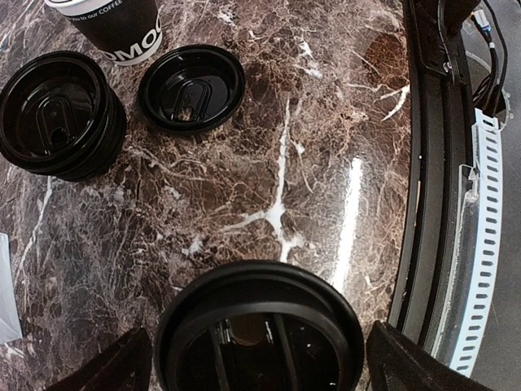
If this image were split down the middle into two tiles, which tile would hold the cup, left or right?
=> Left.
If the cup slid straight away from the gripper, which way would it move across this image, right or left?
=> Left.
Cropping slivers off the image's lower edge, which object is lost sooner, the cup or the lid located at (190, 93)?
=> The lid.
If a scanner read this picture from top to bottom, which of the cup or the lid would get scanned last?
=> The lid.
